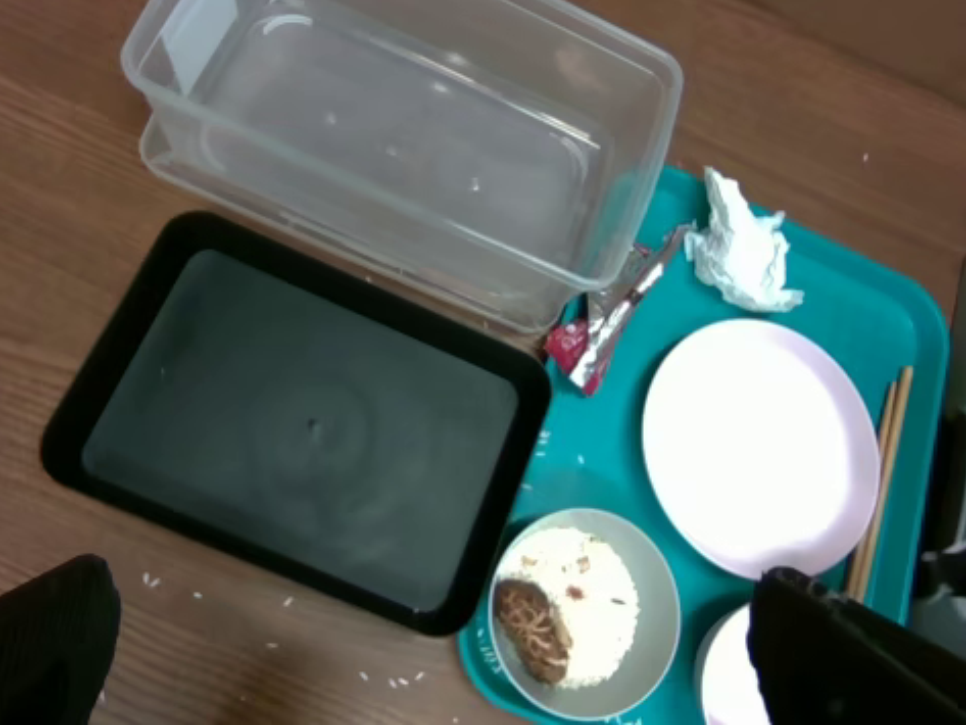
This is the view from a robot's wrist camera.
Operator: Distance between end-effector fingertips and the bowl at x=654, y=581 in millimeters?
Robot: 377
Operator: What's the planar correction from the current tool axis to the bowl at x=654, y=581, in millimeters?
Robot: right 141, then down 244
